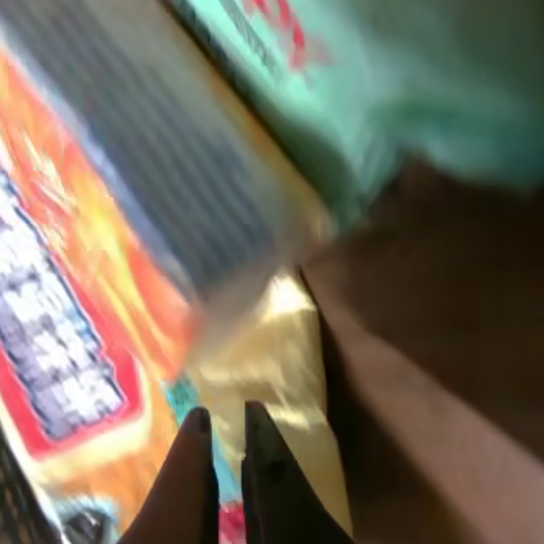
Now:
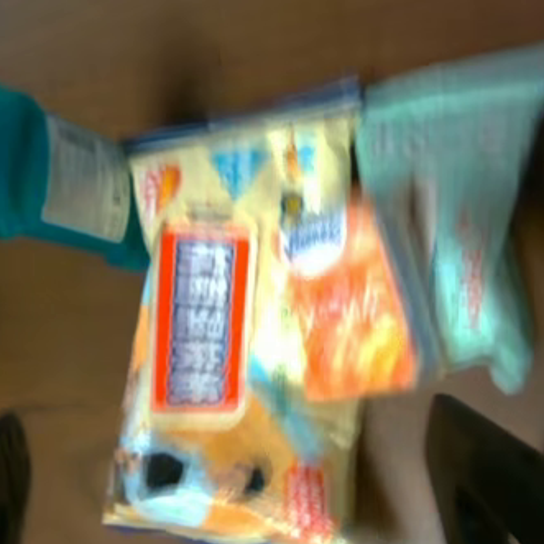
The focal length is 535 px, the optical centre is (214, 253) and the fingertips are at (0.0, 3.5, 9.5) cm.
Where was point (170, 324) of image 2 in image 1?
out of view
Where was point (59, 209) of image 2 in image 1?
out of view
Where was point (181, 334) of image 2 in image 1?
[16, 334]
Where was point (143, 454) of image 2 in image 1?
[60, 522]
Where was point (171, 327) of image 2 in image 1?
out of view
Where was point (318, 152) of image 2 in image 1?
out of view
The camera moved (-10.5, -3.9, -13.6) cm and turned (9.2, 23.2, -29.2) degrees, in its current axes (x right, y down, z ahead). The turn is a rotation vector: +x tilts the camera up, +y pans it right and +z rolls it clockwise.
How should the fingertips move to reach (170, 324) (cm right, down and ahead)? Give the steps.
Match in image 1: out of view, so can't triangulate
Depth by eye ≈ 25.0 cm
Right of the camera = (x − centre x) × depth ÷ focal length = (170 − 214) × 25.0 ÷ 535 = -2.1 cm
Down from the camera = (y − centre y) × depth ÷ focal length = (324 − 253) × 25.0 ÷ 535 = 3.3 cm
From the fingertips = (right, down, depth) − fingertips = (-2.1, 3.3, 25.0) − (0.0, 3.5, 9.5) = (-2.1, -0.2, 15.5) cm
Between the fingers? no
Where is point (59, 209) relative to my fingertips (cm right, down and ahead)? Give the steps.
Match in image 1: out of view, so can't triangulate
Depth by eye ≈ 26.7 cm
Right of the camera = (x − centre x) × depth ÷ focal length = (59 − 214) × 26.7 ÷ 535 = -7.7 cm
Down from the camera = (y − centre y) × depth ÷ focal length = (209 − 253) × 26.7 ÷ 535 = -2.2 cm
From the fingertips = (right, down, depth) − fingertips = (-7.7, -2.2, 26.7) − (0.0, 3.5, 9.5) = (-7.7, -5.7, 17.2) cm
Between the fingers? no
